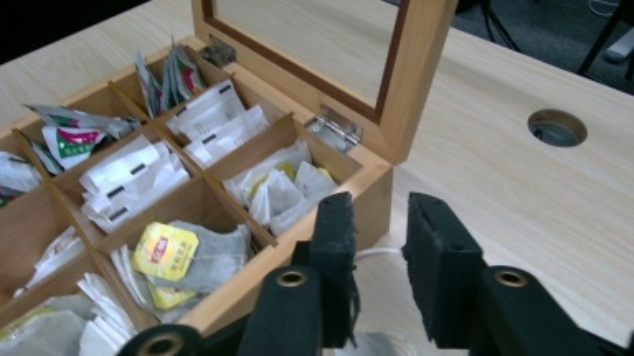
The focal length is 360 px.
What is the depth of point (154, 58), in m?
0.291
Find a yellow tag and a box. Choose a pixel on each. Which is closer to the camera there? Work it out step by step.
Yellow tag: pixel (167, 244), depth ≈ 19.9 cm
Box: pixel (354, 122), depth ≈ 22.0 cm
Depths: 19.9 < 22.0
Answer: yellow tag
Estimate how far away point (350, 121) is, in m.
0.222
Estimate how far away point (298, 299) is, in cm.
6.3
